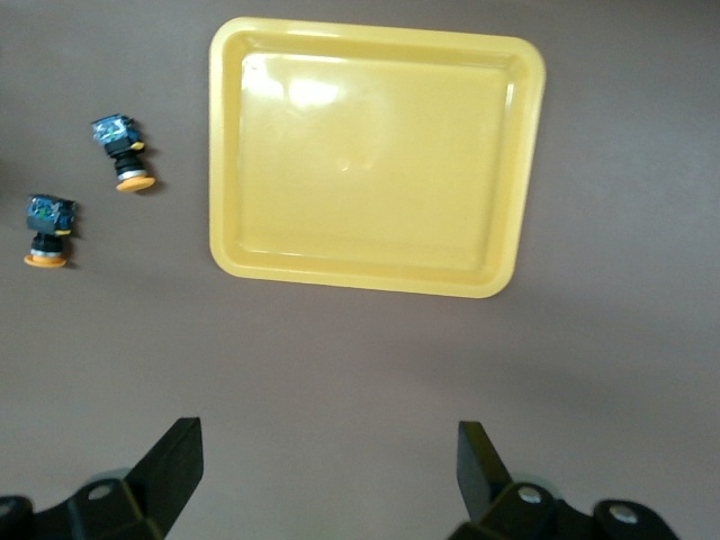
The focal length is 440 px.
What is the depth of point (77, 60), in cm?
47.0
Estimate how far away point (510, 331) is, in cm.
51.6
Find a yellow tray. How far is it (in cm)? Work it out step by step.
Pixel: (366, 159)
Edge pixels: (209, 142), (530, 171)
Size in pixels = √((530 − 209)² + (171 − 142)²) = 322 px
Physical size ≈ 33.8 cm
Distance from the camera = focal length × physical size / size in pixels = 440 × 33.8 / 322 = 46.2 cm
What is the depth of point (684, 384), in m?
0.52
